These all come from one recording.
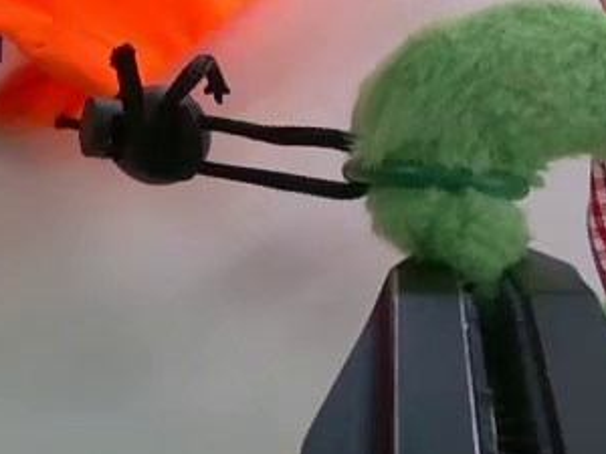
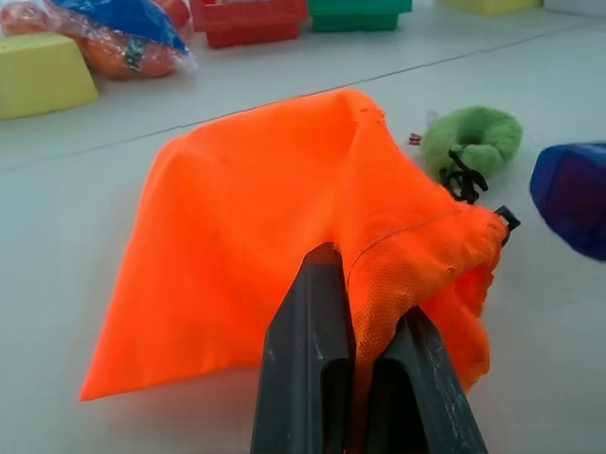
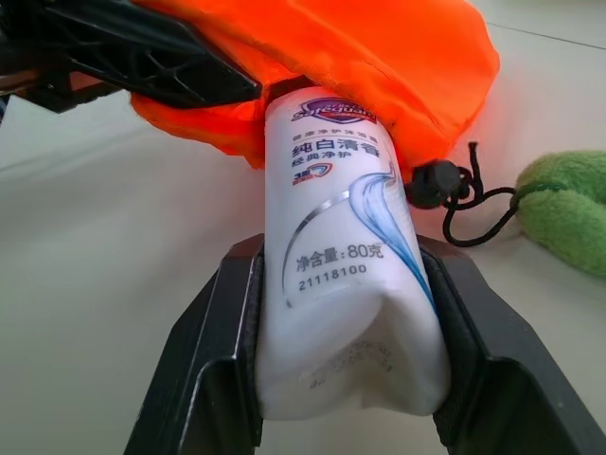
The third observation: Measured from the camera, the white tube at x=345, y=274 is 2 in away.
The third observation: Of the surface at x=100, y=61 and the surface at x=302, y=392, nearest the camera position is the surface at x=302, y=392.
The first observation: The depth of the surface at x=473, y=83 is 3 in.
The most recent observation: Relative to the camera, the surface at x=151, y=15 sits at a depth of 4 in.
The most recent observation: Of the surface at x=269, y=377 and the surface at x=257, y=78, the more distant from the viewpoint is the surface at x=257, y=78.
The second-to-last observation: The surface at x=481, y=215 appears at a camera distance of 3 in.
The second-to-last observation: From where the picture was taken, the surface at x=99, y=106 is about 13 in away.
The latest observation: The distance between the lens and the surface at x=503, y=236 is 5 in.
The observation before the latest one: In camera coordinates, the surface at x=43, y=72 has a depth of 12 in.
